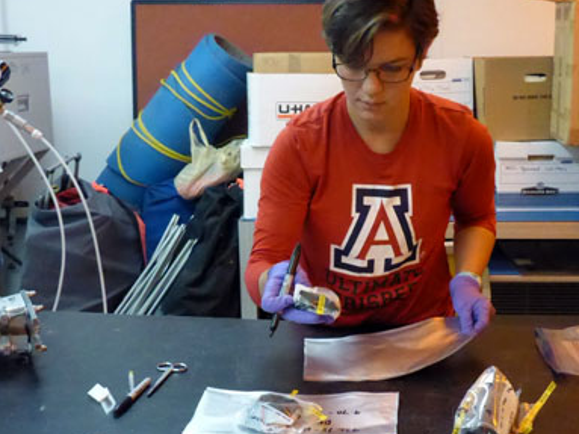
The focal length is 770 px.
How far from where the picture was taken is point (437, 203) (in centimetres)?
133

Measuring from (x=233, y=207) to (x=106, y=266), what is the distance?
1.54ft

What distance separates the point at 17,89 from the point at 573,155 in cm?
190

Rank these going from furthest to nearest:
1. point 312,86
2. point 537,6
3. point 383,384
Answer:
point 537,6 → point 312,86 → point 383,384

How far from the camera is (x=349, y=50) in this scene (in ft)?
3.76

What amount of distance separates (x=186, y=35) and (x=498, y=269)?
147 cm

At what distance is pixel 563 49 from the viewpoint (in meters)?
2.25

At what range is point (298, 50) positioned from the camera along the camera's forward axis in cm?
291

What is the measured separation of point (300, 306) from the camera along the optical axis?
3.69 ft

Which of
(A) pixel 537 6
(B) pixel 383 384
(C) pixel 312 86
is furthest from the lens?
(A) pixel 537 6

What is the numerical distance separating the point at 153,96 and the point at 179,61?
0.18 m

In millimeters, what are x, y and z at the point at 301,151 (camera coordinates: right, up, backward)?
(21, 110, -1309)

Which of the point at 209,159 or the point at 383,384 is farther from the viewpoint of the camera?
the point at 209,159

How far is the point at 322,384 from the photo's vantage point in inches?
43.4

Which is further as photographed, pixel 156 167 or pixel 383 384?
pixel 156 167

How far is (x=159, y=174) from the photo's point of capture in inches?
105

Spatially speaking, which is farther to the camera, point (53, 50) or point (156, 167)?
point (53, 50)

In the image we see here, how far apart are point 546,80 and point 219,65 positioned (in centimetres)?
105

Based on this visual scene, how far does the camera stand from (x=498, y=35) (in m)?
2.89

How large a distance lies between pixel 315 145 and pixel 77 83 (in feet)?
6.84

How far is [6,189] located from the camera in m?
2.69

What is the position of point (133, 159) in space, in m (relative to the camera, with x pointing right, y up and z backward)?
(-0.53, 0.20, -2.69)

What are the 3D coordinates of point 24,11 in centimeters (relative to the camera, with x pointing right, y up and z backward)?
(-105, 82, -314)
